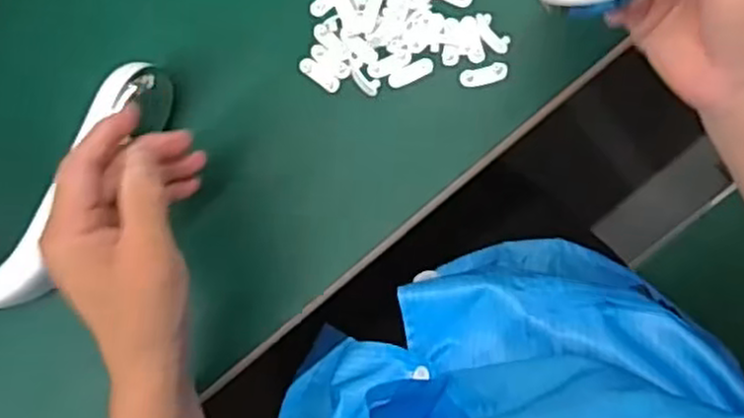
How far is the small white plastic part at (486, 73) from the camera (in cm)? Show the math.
Edges: (459, 82), (508, 69)
Actual size ~ 3.0 cm
Apparent size = sqrt((508 - 459)**2 + (82 - 69)**2) = 51 px
Focal length ~ 750 px
Distance = focal length * actual size / apparent size = 750 * 3.0 / 51 = 44.1 cm
